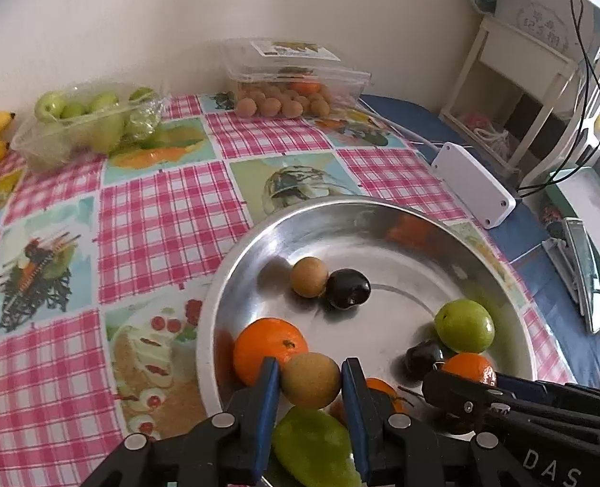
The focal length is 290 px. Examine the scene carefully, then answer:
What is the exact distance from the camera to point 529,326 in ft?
0.712

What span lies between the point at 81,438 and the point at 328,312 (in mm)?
182

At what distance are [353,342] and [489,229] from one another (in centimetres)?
24.5

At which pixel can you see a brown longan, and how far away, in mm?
(310, 380), 105 mm

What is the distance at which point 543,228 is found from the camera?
35.9cm

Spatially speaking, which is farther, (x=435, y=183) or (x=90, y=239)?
(x=435, y=183)

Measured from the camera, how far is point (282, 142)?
12.14 inches

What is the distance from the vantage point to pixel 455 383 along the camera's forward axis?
11.1cm

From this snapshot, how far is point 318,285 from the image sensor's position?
18.2 centimetres

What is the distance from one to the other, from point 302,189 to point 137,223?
147 mm

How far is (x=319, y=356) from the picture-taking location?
11.3 centimetres

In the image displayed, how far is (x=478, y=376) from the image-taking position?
4.78 inches

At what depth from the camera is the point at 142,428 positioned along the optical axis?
12.1 centimetres

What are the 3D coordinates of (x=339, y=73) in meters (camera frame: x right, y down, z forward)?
(0.045, -0.210, 0.313)

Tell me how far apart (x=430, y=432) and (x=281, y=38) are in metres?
0.478

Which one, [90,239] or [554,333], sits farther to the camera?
[554,333]

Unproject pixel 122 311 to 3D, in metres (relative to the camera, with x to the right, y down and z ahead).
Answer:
(-0.116, 0.040, 0.162)

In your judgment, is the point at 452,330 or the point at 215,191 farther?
the point at 215,191
